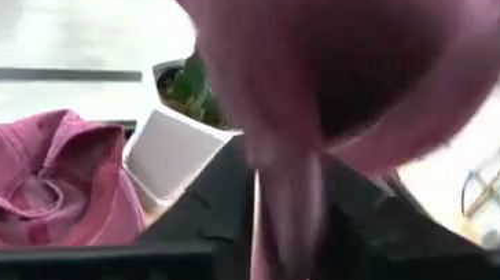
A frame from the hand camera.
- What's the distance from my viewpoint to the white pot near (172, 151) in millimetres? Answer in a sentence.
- The white pot near (172, 151) sits 453 millimeters from the camera.
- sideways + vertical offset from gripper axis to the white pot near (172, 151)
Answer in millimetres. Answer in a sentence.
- Aligning the claw with the white pot near (172, 151) in the gripper frame takes 77 millimeters to the left and 168 millimeters down.
